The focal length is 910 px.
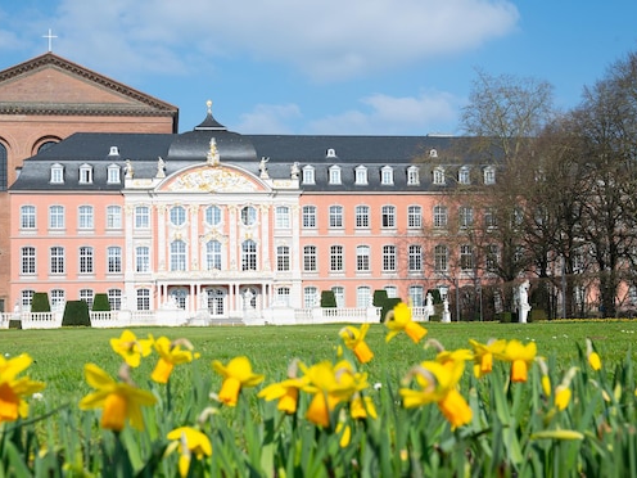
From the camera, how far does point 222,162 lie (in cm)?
4764

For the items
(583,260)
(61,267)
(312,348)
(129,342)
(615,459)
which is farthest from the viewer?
(61,267)

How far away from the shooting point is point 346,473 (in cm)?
202

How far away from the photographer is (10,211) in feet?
156

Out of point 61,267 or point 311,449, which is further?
point 61,267

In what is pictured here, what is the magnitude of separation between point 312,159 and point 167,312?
497 inches

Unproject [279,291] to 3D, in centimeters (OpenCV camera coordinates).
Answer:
(-206, 274, 4806)

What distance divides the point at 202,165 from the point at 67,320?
11.0m

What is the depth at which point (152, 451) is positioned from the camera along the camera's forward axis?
191cm

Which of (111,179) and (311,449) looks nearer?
(311,449)

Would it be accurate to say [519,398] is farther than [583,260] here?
No

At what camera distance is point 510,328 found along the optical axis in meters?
20.1

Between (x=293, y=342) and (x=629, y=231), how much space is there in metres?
23.5

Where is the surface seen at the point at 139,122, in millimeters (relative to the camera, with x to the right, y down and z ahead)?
(-10510, -6819, 53407)

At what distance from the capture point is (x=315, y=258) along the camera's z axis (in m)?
49.2

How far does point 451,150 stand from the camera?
140ft

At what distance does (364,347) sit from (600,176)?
3147 cm

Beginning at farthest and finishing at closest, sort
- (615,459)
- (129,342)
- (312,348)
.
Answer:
(312,348) → (129,342) → (615,459)

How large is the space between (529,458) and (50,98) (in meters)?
53.5

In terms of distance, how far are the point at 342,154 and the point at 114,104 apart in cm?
1370

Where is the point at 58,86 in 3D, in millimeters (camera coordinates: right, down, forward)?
(-15105, -8841, 52760)

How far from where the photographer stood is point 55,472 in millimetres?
1784

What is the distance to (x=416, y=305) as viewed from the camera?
49682 mm
